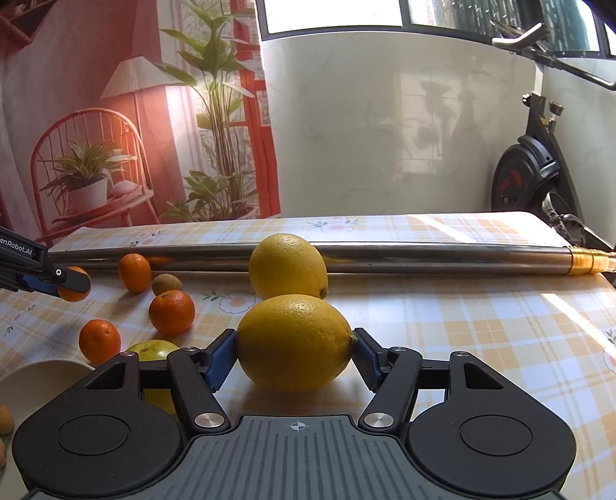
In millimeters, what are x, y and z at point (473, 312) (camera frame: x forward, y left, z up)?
(188, -137, -33)

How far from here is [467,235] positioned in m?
0.296

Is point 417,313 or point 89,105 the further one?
point 89,105

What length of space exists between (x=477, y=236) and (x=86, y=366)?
0.398 metres

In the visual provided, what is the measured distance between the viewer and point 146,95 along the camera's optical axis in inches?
28.30

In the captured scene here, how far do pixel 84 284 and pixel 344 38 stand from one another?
130.6 centimetres

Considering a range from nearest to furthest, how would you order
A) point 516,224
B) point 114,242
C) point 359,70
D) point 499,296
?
point 499,296, point 516,224, point 114,242, point 359,70

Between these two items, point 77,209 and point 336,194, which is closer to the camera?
point 77,209

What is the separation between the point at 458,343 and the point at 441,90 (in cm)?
128.2

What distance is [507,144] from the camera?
991mm

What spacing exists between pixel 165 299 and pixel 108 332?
5.4 centimetres

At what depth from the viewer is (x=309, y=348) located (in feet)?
0.384

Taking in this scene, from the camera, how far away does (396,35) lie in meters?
0.878

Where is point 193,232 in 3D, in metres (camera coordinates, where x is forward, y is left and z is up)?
(0.392, 0.145, 0.052)

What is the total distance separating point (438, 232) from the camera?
0.312 m

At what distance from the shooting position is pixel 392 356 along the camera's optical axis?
0.095 m

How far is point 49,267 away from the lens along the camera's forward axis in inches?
6.76

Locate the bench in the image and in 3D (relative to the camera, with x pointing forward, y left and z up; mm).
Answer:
(462, 327), at (178, -120, -42)

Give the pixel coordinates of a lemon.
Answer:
(295,342)
